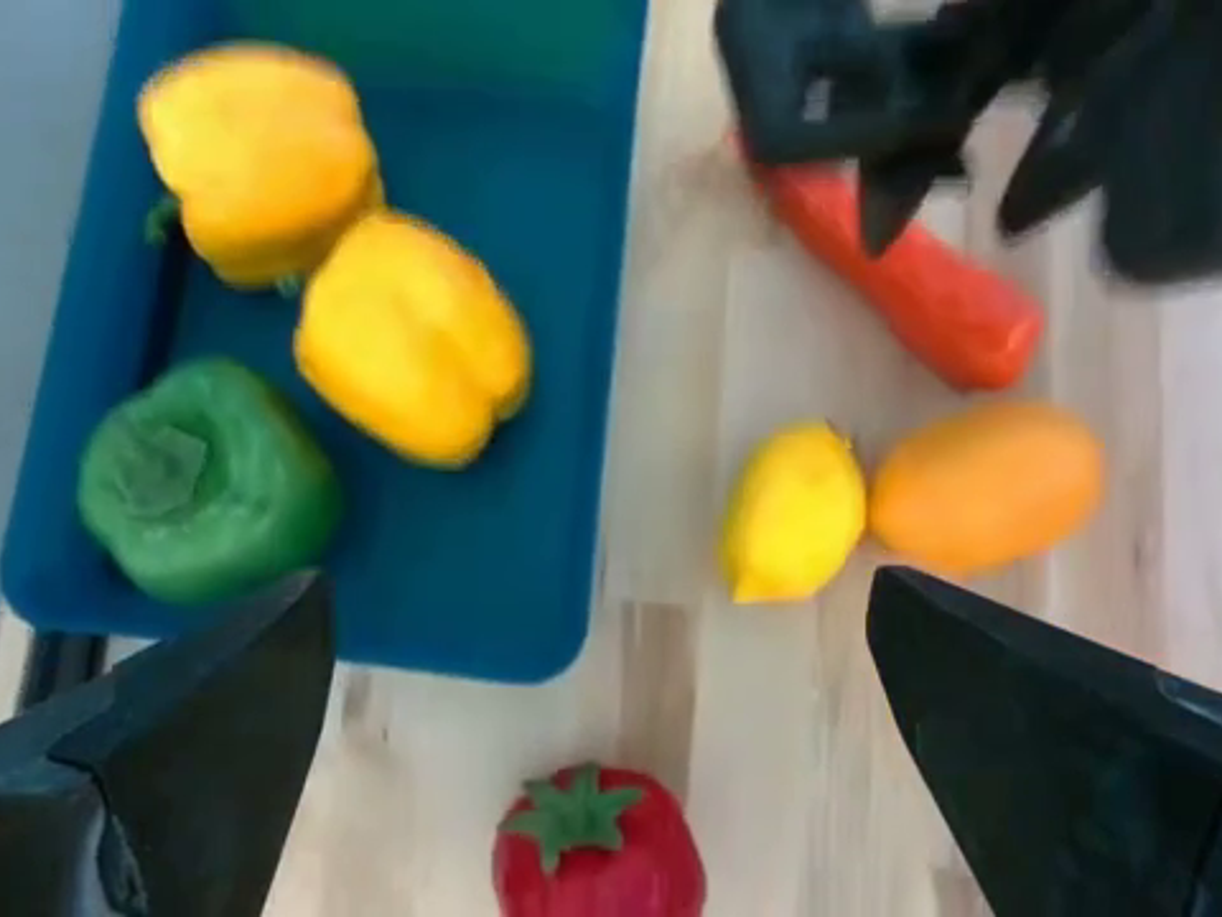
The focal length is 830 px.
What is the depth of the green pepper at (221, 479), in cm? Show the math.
Physical size: about 6.9 cm
Endpoints: (110, 555), (302, 425)
Apparent size = sqrt((302 - 110)^2 + (555 - 425)^2) = 232 px
Depth = focal length * physical size / apparent size = 830 * 6.9 / 232 = 24.7 cm
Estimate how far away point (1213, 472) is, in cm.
31.8
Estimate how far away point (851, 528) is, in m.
0.28
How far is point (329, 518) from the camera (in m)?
0.28
